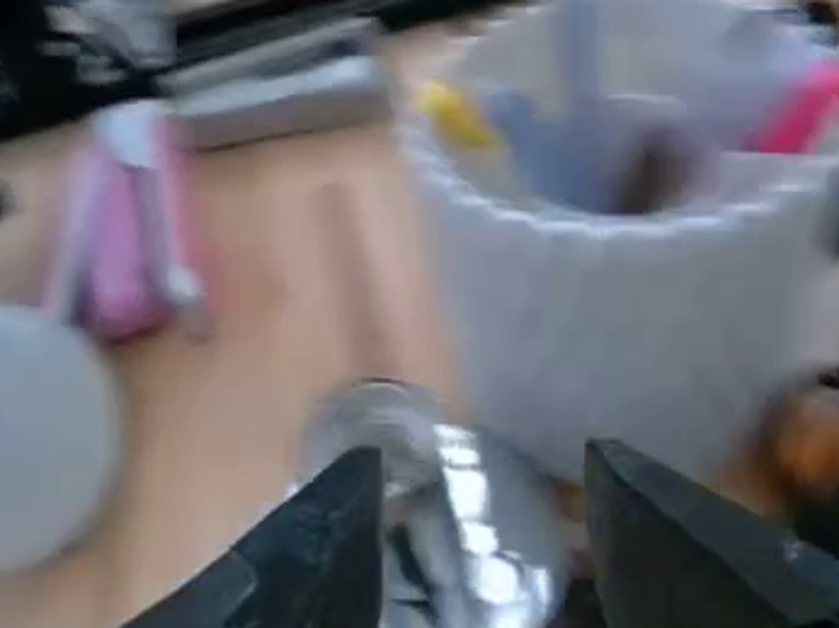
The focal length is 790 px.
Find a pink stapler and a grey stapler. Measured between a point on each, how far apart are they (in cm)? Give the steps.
Pink stapler: pixel (127, 284), depth ≈ 34.9 cm
Grey stapler: pixel (304, 86), depth ≈ 43.8 cm
Difference across the image ≈ 13.6 cm
Depth difference = 43.8 − 34.9 = 8.9 cm
Distance = √(difference across the image² + depth difference²) = √(13.6² + 8.9²) = 16.3 cm
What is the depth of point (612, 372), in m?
0.216
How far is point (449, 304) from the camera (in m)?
0.250
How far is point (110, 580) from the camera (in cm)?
28.4
